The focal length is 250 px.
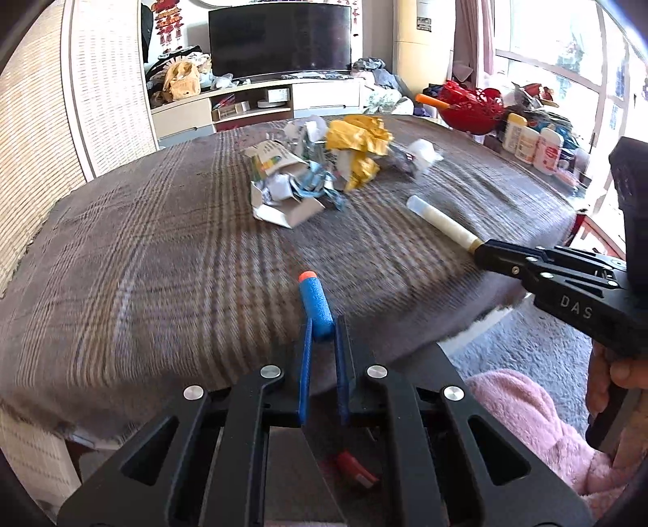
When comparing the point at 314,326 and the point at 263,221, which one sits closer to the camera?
the point at 314,326

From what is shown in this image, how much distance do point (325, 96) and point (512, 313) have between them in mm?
1524

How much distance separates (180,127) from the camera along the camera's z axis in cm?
114.3

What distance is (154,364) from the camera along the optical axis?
0.11 meters

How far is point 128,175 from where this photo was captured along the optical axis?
340 millimetres

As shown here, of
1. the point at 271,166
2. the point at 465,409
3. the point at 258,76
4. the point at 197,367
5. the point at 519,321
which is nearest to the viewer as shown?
the point at 465,409

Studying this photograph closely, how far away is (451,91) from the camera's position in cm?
50.3

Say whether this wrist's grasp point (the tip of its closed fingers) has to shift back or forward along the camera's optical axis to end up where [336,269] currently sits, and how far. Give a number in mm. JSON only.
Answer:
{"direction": "forward", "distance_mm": 31}

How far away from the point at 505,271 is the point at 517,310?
0.64 m

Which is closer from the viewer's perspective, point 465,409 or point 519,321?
point 465,409

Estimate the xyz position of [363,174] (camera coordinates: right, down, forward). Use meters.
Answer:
(0.036, -0.082, 0.225)

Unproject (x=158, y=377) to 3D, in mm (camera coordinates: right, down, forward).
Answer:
(-96, 67, 109)

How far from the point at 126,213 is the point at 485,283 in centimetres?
39.3

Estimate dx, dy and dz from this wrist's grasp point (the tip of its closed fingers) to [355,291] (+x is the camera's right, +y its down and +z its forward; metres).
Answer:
(0.019, -0.016, 0.018)

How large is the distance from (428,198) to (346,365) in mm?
208

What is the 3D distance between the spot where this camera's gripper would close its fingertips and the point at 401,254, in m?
0.08

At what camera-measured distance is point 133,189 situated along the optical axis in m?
0.28

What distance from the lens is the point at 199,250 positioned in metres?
0.18

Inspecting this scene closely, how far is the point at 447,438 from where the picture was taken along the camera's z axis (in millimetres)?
51

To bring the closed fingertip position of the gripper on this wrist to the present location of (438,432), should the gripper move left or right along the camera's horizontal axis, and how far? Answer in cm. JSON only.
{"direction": "right", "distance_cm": 3.5}

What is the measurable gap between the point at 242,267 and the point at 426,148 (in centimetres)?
26.4

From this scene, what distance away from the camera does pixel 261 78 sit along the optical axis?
4.571 ft

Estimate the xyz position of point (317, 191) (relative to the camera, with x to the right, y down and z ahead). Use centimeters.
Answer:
(-0.6, -5.9, 20.5)

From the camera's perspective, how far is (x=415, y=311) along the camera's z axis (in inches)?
6.30

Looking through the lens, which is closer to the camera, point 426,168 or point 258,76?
point 426,168

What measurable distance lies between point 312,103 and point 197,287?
1566 millimetres

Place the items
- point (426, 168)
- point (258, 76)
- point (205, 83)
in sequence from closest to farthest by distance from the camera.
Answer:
1. point (426, 168)
2. point (205, 83)
3. point (258, 76)
